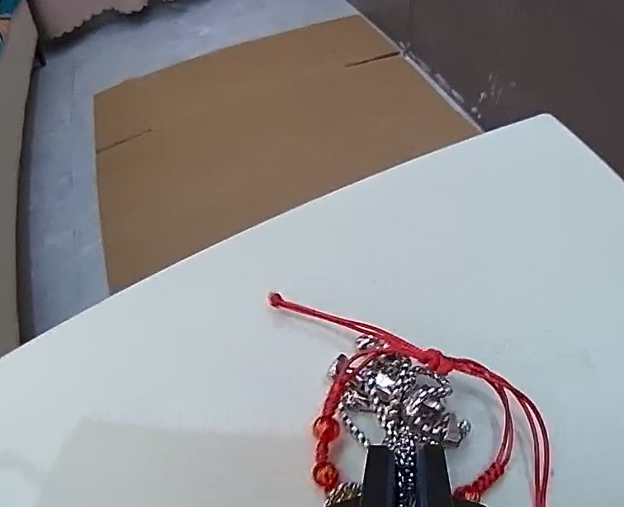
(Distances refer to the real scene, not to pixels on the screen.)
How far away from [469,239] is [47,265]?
0.805m

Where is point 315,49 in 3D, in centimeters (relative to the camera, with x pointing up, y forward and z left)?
(46.6, 109.7, 0.6)

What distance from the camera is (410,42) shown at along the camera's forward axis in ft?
3.346

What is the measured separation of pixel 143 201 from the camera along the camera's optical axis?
852mm

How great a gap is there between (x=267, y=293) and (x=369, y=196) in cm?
5.4

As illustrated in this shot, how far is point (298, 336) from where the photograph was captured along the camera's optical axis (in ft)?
0.518

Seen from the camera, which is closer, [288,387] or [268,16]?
[288,387]

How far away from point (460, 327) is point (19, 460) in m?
0.155

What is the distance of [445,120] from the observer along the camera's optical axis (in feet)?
2.952

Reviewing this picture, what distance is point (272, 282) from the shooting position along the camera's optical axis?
0.560 feet

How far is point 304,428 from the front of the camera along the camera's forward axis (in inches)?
5.51

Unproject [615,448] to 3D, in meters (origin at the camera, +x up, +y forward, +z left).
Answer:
(-0.056, 0.122, -0.088)

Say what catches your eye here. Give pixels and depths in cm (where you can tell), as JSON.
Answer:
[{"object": "white table", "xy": [133, 464], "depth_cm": 13.8}, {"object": "red cord bracelet", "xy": [503, 415]}]

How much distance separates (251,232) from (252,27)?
1.176 meters

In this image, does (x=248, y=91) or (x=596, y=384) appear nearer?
(x=596, y=384)

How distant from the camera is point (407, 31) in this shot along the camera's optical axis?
39.78 inches

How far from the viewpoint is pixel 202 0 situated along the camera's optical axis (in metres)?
1.353

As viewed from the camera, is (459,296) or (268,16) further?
(268,16)
